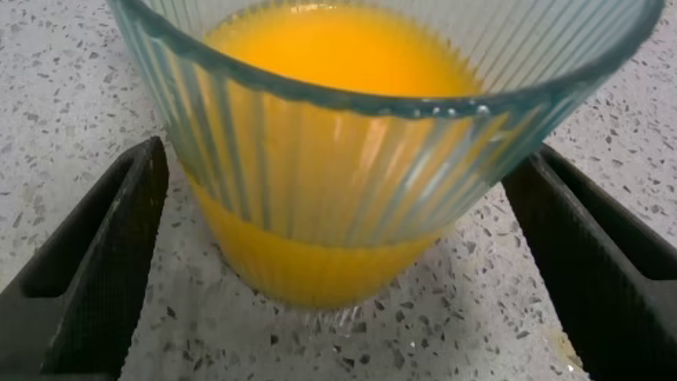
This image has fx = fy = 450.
1. How big is the depth gap between the spot at pixel 402,347 and the spot at pixel 622,256, in inches? A rough figure will do.
2
2. Please estimate how far the spot at pixel 107,173 lies from the spot at pixel 26,124. I need it in inches. A rough figure will do.
4
3. What's the camera depth reading for the spot at pixel 107,173, in inches? A rough figure will do.
4
4. Checking: how far is the spot at pixel 26,124 from my camera right now, in inches? A rough figure will do.
6
